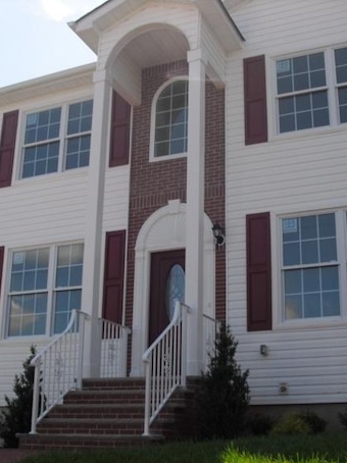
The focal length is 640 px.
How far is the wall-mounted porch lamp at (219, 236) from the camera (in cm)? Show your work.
Opposite edges: (216, 223), (221, 246)
Physical size ≈ 39.4 cm
Size in pixels = √((221 - 216)² + (246 - 223)²) = 24 px
Depth = focal length · physical size / size in pixels = 640 · 39.4 / 24 = 1050.7 cm
